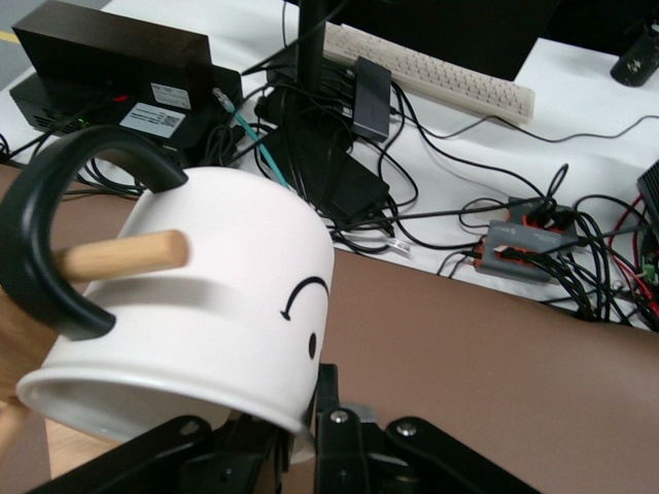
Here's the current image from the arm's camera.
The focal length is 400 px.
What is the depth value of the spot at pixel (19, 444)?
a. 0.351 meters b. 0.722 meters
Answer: a
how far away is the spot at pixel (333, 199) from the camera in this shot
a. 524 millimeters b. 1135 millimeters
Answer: a
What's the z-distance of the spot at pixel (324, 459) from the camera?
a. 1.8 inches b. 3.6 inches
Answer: b
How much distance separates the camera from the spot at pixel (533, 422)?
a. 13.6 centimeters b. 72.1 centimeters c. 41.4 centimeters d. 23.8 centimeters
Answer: c
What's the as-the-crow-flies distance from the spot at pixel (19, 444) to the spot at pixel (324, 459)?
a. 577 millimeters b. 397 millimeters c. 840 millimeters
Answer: b
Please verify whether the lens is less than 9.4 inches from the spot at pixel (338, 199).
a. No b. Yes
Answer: a
